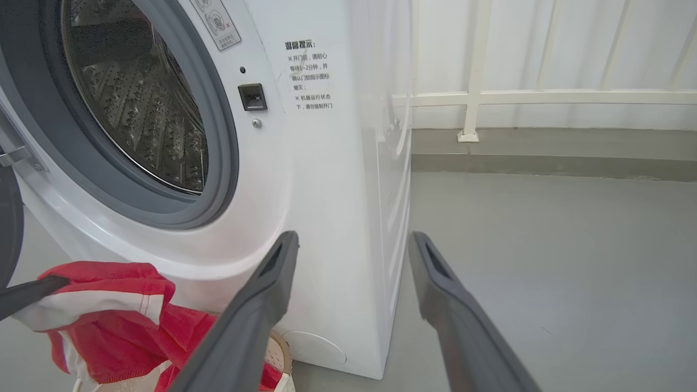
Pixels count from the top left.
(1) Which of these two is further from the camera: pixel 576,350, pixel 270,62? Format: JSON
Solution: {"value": "pixel 576,350"}
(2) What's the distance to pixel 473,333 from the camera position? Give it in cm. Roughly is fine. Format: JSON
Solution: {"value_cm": 7}
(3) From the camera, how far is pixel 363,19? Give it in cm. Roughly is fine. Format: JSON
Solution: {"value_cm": 20}
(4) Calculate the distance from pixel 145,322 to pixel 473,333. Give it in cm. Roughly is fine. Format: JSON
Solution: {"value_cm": 30}
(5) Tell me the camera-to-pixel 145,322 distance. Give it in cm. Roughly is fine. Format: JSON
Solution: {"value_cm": 25}
